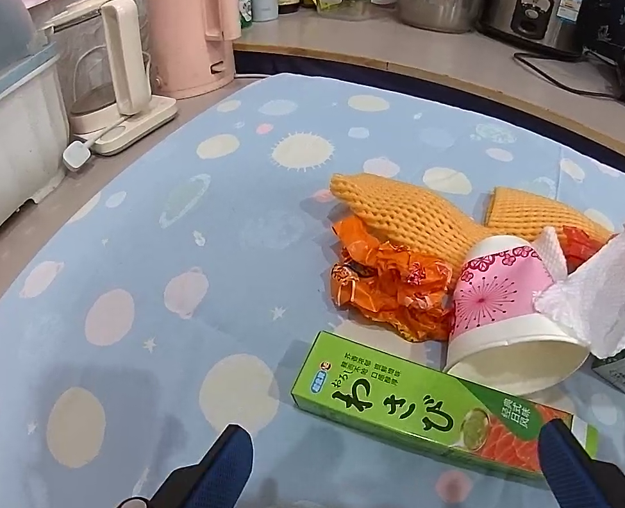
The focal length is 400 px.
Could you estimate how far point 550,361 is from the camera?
0.170 m

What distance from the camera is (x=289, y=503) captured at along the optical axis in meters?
0.169

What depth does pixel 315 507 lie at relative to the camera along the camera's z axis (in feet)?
0.548

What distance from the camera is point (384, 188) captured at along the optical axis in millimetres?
288

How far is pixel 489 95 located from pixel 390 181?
0.281 meters

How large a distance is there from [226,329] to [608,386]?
0.256m

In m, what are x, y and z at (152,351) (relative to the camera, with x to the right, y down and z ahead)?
(-0.105, 0.058, 0.235)

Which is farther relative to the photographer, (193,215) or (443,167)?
(443,167)

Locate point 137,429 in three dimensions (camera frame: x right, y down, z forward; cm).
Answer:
(-10.7, 9.6, 19.9)

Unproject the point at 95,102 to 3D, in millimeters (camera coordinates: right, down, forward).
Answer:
(-331, -233, 496)

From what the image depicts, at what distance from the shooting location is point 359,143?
393 millimetres

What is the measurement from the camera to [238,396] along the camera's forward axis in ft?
0.695

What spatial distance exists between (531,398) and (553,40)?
727 millimetres

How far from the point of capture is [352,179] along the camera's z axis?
0.291 metres

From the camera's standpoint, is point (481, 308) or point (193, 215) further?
point (193, 215)

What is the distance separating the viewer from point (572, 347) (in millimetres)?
158

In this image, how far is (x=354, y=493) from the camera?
6.73 inches

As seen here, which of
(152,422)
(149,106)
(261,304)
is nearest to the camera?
(152,422)

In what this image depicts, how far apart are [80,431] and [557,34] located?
2.930 ft

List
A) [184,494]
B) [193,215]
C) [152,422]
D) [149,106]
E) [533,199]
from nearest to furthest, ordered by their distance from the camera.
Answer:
[184,494] < [152,422] < [533,199] < [193,215] < [149,106]

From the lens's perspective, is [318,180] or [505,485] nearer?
[505,485]

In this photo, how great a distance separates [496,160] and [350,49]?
32.7cm

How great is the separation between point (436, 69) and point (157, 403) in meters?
0.521
